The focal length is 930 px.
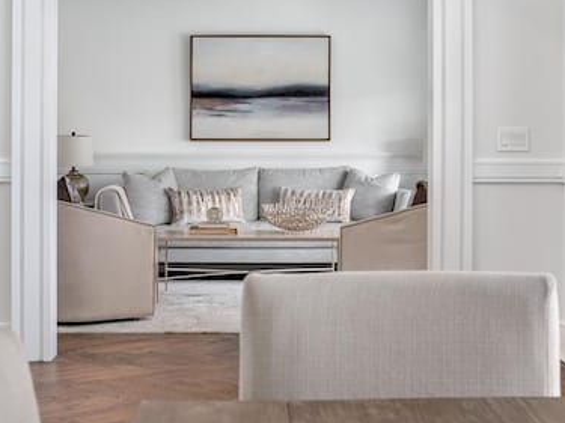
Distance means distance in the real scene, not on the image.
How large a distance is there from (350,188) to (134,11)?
239cm

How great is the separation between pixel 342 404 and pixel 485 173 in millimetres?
3251

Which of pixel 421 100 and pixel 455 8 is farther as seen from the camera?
pixel 421 100

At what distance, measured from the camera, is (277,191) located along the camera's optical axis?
7564 millimetres

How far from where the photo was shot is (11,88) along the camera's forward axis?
4.24 meters

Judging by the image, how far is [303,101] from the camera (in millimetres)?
7898

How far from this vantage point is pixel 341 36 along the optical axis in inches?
313

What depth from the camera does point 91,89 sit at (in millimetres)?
7828

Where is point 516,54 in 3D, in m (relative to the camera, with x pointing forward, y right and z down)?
(4.27, 1.07, -0.72)

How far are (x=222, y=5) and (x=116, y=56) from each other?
3.28 feet

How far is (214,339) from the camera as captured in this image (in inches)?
194

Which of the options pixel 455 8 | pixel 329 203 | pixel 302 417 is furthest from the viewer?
pixel 329 203

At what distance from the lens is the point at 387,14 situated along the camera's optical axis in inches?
313

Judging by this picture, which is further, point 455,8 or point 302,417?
point 455,8

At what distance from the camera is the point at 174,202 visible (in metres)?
7.28

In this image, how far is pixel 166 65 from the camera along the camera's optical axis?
785 cm

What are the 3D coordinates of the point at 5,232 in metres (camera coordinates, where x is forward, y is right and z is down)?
(4.28, -1.28, 0.10)

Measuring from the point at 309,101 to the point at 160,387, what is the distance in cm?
438

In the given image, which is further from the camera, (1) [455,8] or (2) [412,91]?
(2) [412,91]

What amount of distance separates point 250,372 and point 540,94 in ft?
10.6

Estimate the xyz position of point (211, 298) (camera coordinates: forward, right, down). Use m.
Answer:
(6.23, -0.47, 0.58)

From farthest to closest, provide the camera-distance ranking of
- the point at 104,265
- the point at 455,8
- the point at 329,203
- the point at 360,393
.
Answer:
the point at 329,203, the point at 104,265, the point at 455,8, the point at 360,393

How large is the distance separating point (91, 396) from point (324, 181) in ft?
13.6
